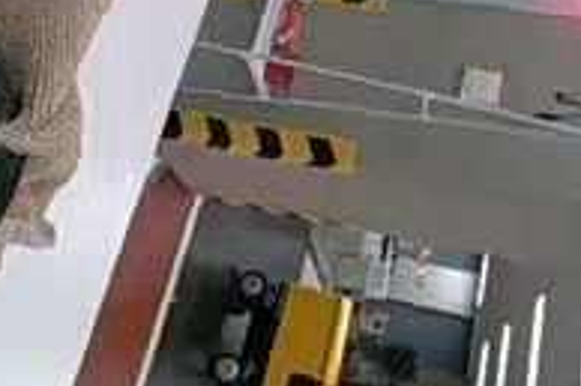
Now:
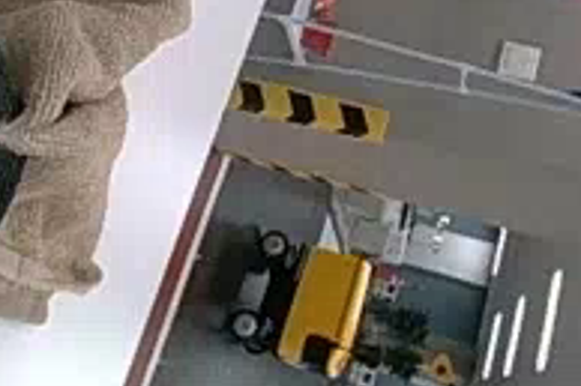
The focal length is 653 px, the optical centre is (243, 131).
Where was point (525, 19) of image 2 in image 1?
[485, 46]
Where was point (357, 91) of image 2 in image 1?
[323, 122]
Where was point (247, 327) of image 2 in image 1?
[229, 371]
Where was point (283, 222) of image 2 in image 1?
[260, 262]
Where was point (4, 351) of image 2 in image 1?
out of view
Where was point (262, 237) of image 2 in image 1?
[239, 278]
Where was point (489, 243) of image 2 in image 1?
[472, 274]
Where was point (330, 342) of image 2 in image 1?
[314, 381]
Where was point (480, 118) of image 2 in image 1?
[446, 144]
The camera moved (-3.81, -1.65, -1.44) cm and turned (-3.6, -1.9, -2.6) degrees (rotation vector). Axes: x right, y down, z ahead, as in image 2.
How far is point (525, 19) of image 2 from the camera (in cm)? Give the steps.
In image 1: (485, 46)
Lens distortion: small
With the camera's turn undone = (485, 46) rotated by (3.6, 1.9, 2.6) degrees = (517, 14)
Shift in x = 517 − 525 = -8 px, too small to triangulate
Depth ≈ 224.0 cm
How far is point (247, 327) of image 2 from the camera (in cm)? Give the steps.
In image 1: (229, 371)
Lens distortion: small
With the camera's turn undone = (229, 371) rotated by (3.6, 1.9, 2.6) degrees = (241, 325)
Shift in x = 241 − 247 = -6 px, too small to triangulate
Depth ≈ 404.5 cm
